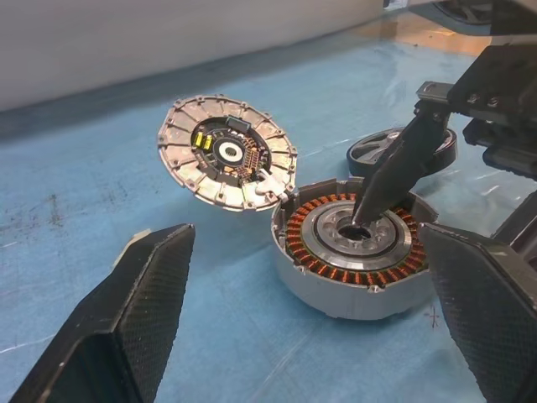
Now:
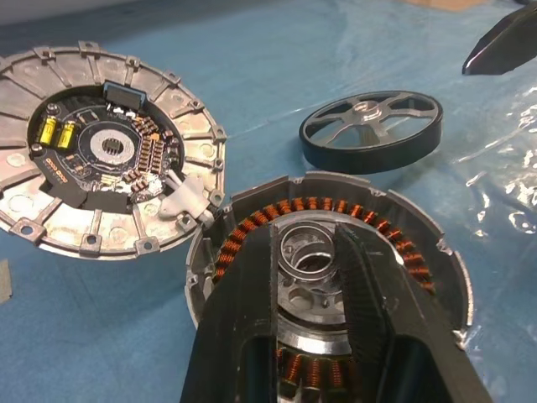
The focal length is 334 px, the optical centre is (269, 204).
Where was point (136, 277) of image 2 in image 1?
[232, 239]
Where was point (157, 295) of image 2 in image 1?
[246, 249]
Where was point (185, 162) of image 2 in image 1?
[272, 165]
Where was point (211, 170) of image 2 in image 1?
[287, 171]
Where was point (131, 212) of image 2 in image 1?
[240, 187]
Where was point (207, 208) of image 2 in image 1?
[284, 192]
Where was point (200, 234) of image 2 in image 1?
[279, 205]
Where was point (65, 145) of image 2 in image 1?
[207, 148]
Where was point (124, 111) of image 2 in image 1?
[237, 133]
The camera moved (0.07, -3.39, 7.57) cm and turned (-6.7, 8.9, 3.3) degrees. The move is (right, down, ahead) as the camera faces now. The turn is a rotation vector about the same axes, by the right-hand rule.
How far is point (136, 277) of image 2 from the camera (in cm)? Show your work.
In image 1: (232, 239)
Lens distortion: small
With the camera's turn undone = (232, 239) rotated by (6.7, -8.9, -3.3) degrees = (179, 204)
Parallax in y = 204 − 277 = -73 px
Pixels from centre = 204 − 204 = 0 px
Depth = (focal length × move down − pixels from centre × move ahead) / parallax = (334 × (-3.39) − 0 × 7.57) / (-73) = (-1132.26 − 0) / (-73) = -1132.26 / (-73) = 15.5 cm
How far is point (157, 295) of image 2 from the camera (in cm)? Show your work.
In image 1: (246, 249)
Lens distortion: small
With the camera's turn undone = (246, 249) rotated by (6.7, -8.9, -3.3) degrees = (195, 213)
Parallax in y = 213 − 295 = -82 px
Pixels from centre = 213 − 204 = 9 px
Depth = (focal length × move down − pixels from centre × move ahead) / parallax = (334 × (-3.39) − 9 × 7.57) / (-82) = (-1132.26 − 68.13) / (-82) = -1200.39 / (-82) = 14.6 cm
